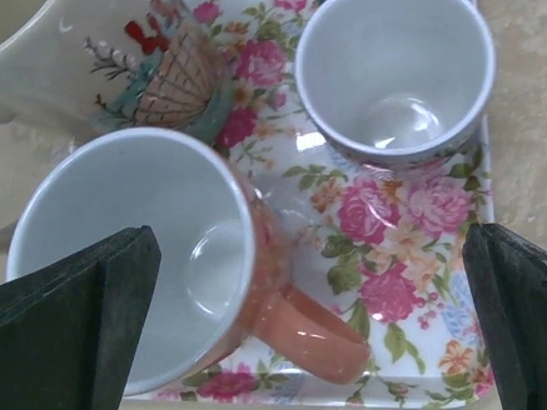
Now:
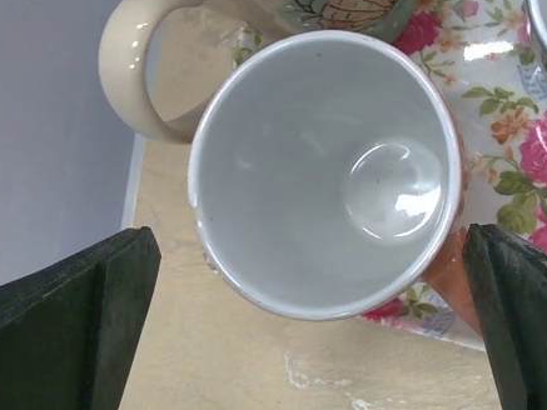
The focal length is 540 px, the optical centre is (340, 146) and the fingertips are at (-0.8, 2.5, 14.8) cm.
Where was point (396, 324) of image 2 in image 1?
[248, 399]
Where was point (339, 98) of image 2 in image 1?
[160, 190]
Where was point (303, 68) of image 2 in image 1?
[109, 166]
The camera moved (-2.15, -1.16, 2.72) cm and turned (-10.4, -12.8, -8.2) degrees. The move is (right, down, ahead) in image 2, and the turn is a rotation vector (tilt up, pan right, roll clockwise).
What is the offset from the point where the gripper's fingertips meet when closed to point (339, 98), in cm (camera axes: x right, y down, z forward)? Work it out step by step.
Match in image 1: (160, 190)
Lens distortion: small
With the camera's turn undone = (160, 190) rotated by (10.4, 12.8, 8.2) degrees = (289, 75)
Shift in x = 289 - 339 = -50 px
Pixels from centre = 289 - 340 = -51 px
Depth = (focal length * move right - pixels from centre * move ahead) / shift = (540 * (-2.15) - (-51) * 2.72) / (-50) = (-1161 - (-138.72)) / (-50) = -1022.28 / (-50) = 20.4 cm
Right of the camera = (x - centre x) * depth / focal length = (339 - 340) * 20.4 / 540 = 0.0 cm
Down from the camera = (y - centre y) * depth / focal length = (98 - 146) * 20.4 / 540 = -1.8 cm
Offset = (right, down, depth) - fingertips = (0.0, -1.8, 20.4) - (-0.8, 2.5, 14.8) = (0.8, -4.3, 5.6) cm
If I closed now, would that point be between the fingertips? no
